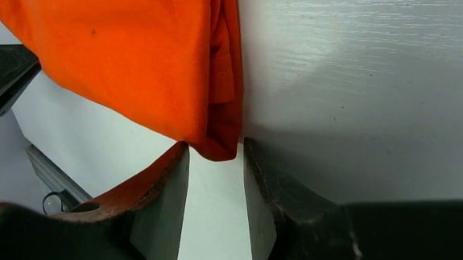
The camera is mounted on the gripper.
Input: How far must the end effector move forward until its tips are level with the orange t-shirt near 122,3? Use a full sentence.
Output: The axial distance from the jaws to the orange t-shirt near 122,3 is 0.044 m.
Input: how far left-right is the orange t-shirt near 122,3 relative to the hand
Use a full sentence.
Output: The horizontal offset in the image from the tool tip to the orange t-shirt near 122,3 is 0.041 m to the left.
